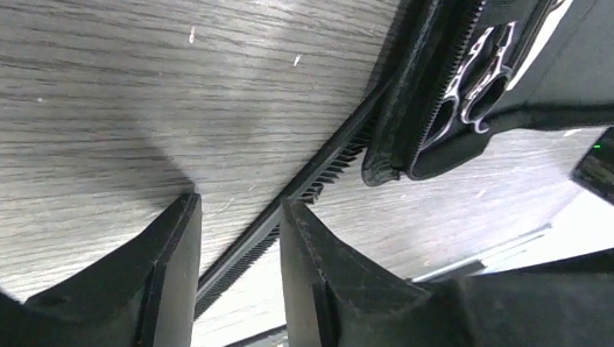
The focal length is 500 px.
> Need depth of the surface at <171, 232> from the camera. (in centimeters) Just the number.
10.8
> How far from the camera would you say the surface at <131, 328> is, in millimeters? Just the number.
61
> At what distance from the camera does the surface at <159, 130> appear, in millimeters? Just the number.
117
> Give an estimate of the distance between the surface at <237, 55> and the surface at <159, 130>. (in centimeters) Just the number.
2.6
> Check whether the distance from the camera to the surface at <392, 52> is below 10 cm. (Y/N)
N
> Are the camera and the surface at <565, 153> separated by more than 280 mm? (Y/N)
Y
